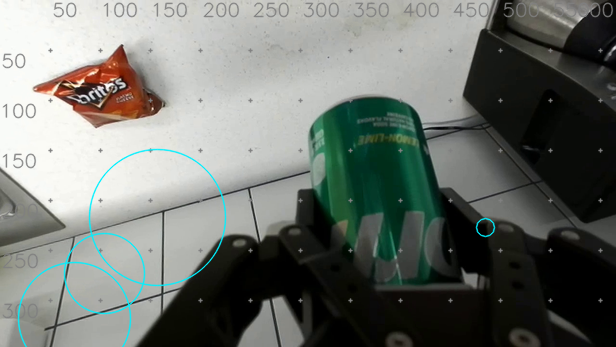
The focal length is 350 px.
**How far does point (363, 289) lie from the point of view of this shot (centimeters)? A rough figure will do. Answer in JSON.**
{"value_cm": 8}

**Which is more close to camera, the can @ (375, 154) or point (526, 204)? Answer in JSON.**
{"value": "can @ (375, 154)"}

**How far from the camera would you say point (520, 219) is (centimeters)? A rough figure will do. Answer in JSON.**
{"value_cm": 72}

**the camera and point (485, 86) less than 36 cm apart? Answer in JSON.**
{"value": false}

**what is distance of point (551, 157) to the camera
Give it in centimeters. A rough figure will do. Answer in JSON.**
{"value_cm": 60}

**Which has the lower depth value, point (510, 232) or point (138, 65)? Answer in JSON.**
{"value": "point (510, 232)"}

